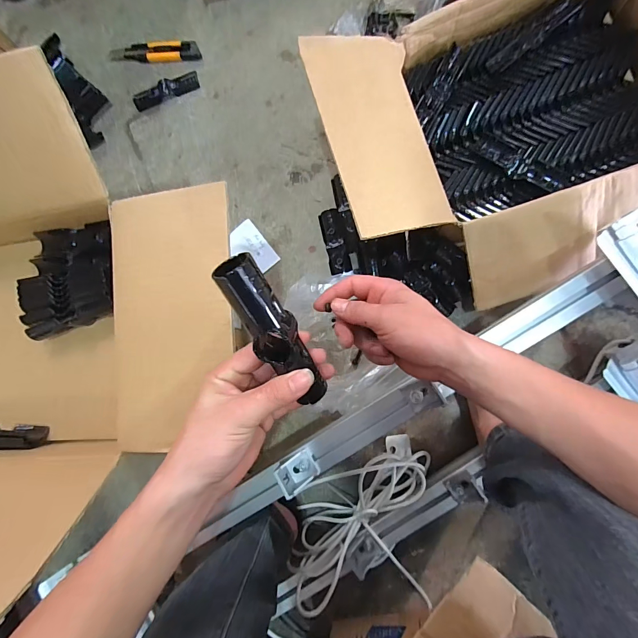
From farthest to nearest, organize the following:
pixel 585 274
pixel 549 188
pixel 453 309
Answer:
pixel 453 309, pixel 549 188, pixel 585 274

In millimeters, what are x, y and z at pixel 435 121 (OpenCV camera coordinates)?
(170, -287, 516)

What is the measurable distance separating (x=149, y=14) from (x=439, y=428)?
933mm

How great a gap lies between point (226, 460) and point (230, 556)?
0.22 metres

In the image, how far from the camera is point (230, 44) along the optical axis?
2.162ft

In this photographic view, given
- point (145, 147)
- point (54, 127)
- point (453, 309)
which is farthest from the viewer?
point (145, 147)

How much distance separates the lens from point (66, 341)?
45.8cm

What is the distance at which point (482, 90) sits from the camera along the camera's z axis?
0.51 m

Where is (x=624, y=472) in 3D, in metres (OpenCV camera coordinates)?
(0.220, 0.111, 0.256)

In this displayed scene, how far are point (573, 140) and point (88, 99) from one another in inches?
33.01

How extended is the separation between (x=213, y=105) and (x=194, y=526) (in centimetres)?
68.7

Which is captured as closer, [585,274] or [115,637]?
[115,637]

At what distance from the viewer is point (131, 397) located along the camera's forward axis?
36.3 centimetres

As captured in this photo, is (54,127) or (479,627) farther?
(479,627)

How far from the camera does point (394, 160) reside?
17.13 inches

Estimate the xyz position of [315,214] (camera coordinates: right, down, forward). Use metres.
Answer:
(-0.005, -0.186, 0.627)

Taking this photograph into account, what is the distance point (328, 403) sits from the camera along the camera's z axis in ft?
1.77

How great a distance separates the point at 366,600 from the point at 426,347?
0.51m

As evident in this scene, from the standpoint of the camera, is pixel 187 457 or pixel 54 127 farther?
pixel 54 127

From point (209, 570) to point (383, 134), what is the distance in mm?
539

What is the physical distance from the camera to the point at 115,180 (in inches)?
27.27

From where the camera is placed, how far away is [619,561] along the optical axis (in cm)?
21.3

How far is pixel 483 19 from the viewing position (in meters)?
0.49
